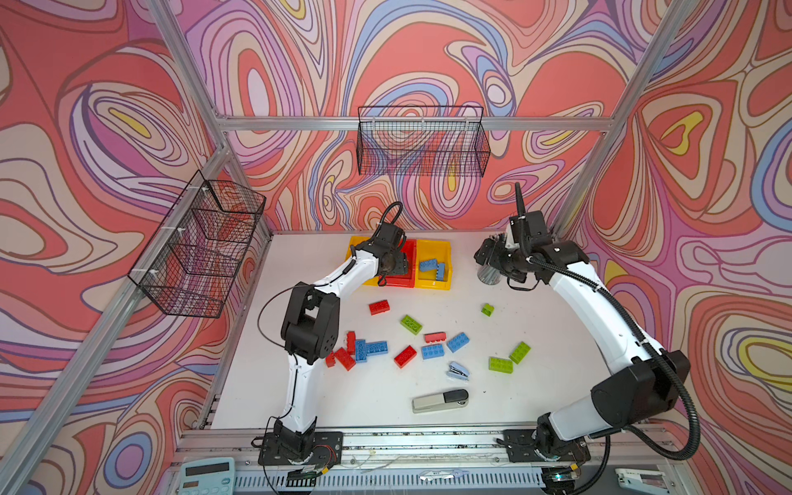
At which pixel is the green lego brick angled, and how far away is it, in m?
(522, 350), 0.901 m
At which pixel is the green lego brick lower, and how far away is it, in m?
(503, 366), 0.867 m
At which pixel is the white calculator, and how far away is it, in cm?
(199, 475), 68.4 cm
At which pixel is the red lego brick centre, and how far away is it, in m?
(401, 359), 0.878 m
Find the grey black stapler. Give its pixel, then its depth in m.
(458, 397), 0.780 m
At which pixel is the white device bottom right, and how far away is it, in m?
(644, 481), 0.691 m
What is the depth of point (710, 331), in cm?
65.2
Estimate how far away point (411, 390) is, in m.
0.837
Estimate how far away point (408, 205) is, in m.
1.201
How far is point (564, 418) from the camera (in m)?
0.616
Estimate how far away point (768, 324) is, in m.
0.548
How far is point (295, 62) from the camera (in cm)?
83.0
